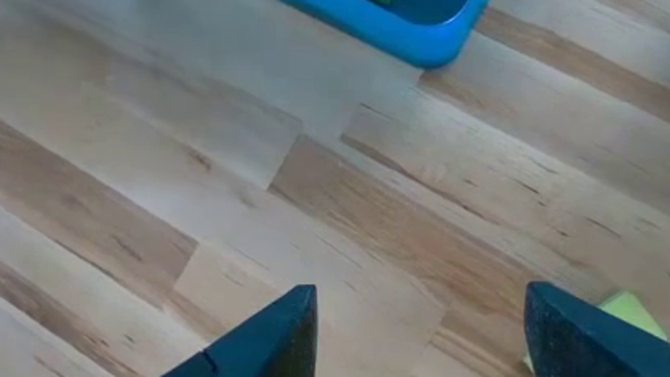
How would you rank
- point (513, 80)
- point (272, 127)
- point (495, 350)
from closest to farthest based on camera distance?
point (495, 350), point (513, 80), point (272, 127)

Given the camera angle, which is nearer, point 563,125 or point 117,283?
point 563,125

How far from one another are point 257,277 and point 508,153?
151 millimetres

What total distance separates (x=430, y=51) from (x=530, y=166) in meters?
0.081

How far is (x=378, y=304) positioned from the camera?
27.7 centimetres

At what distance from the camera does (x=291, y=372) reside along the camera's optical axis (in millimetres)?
82

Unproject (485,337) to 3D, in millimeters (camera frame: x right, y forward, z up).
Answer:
(78, 263, -77)

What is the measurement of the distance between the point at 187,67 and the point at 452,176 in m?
0.169

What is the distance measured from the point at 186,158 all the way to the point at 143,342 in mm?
106

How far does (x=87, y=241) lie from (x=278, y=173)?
12.0 cm

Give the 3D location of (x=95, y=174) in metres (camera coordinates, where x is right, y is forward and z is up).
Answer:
(-0.141, 0.323, 0.008)

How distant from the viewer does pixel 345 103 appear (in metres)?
0.301

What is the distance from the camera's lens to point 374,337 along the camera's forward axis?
10.80 inches

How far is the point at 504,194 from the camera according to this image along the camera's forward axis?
27.4cm

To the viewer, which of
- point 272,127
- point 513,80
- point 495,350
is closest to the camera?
point 495,350

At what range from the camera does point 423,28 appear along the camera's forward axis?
0.230 meters

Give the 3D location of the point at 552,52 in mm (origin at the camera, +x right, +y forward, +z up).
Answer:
(119, 283, 74)

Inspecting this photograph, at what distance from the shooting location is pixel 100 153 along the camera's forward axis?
325mm

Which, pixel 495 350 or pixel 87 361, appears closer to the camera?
pixel 495 350

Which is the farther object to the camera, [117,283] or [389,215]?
[117,283]

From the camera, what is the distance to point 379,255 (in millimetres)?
282

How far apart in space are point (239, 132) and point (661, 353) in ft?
0.873

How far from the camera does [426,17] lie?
29.9 cm
